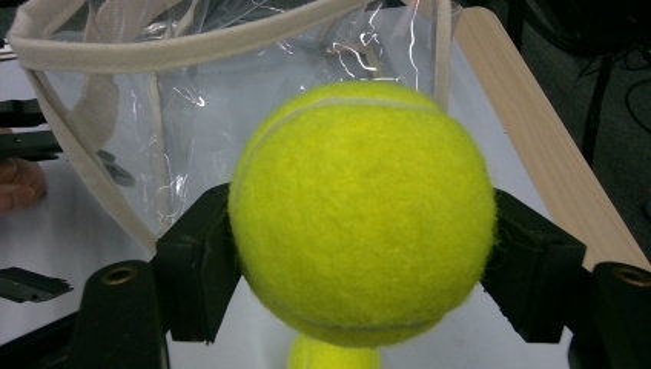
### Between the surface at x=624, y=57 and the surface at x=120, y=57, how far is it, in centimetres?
About 182.4 centimetres, straight-line.

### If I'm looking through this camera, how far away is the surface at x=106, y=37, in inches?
About 6.5 inches.

